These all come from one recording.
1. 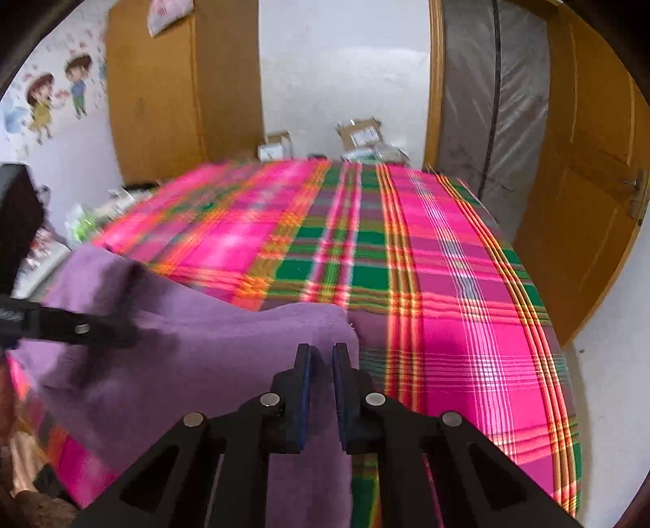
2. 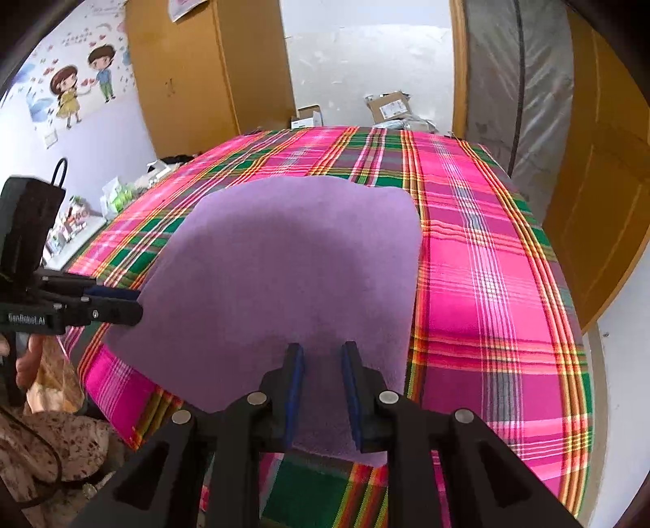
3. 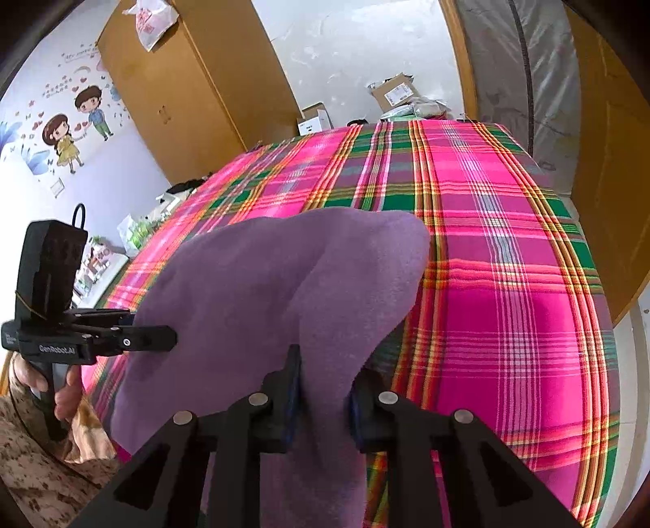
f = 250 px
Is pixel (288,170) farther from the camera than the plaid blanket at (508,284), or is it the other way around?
Pixel (288,170).
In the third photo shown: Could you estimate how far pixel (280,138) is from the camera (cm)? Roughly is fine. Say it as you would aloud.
One hundred eighteen centimetres.
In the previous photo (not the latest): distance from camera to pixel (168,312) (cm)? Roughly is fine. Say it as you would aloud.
Fifteen centimetres.
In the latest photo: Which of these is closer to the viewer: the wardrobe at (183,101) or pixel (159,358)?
Pixel (159,358).
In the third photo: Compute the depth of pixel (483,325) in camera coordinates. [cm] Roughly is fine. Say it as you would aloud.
Fourteen centimetres.
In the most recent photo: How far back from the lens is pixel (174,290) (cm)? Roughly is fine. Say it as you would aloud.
Nineteen centimetres.
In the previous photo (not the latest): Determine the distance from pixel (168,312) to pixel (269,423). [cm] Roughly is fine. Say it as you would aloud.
Twelve centimetres.
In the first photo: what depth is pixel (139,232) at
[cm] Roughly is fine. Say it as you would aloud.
Thirty-five centimetres.
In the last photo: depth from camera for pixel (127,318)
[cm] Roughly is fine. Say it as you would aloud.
Seventeen centimetres.
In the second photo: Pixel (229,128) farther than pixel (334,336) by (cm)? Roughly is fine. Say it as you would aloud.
Eighty-three centimetres.
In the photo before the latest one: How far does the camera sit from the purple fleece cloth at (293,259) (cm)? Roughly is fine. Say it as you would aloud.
Sixteen centimetres.
